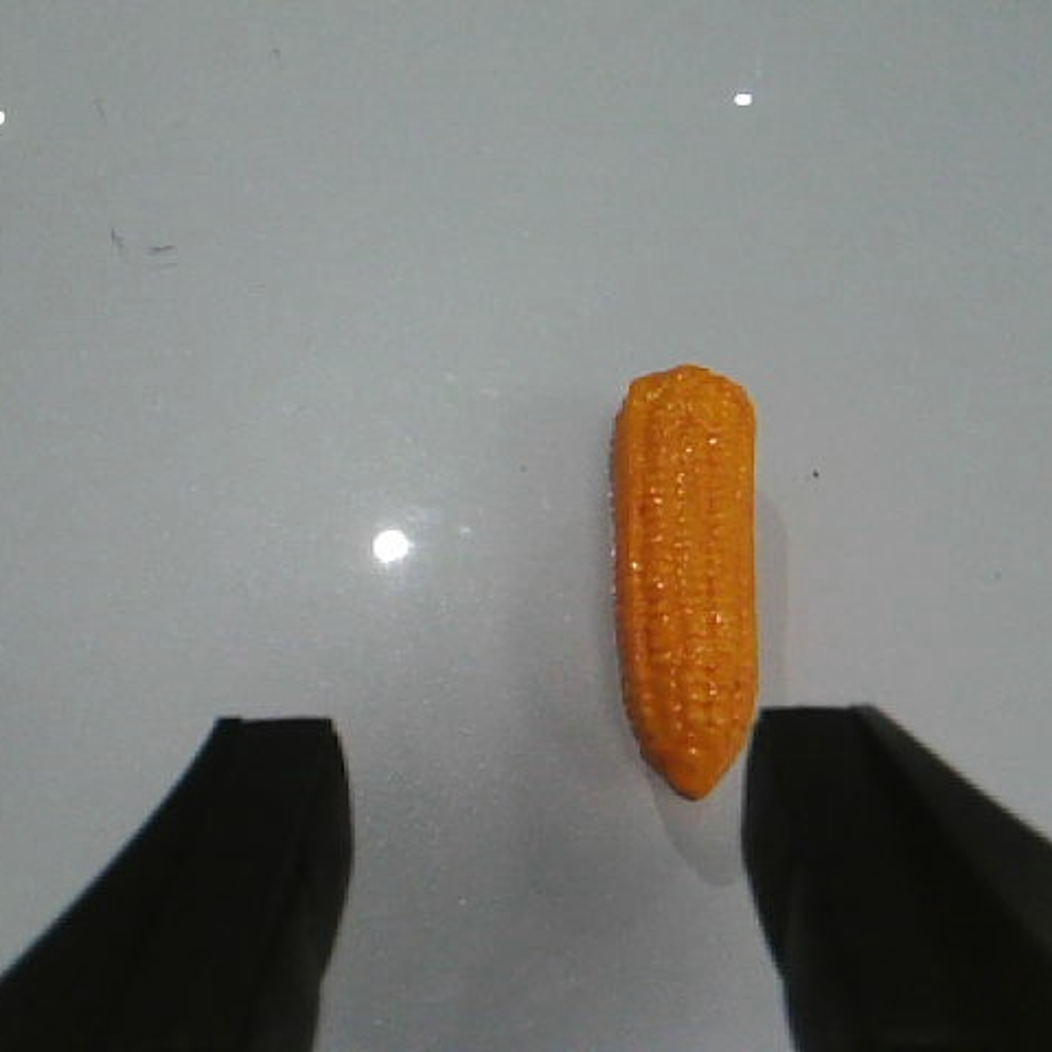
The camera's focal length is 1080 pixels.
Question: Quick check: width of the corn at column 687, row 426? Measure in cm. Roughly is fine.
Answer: 4

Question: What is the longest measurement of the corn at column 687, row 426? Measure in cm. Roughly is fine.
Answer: 13

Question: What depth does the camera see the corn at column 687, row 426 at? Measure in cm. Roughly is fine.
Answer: 33

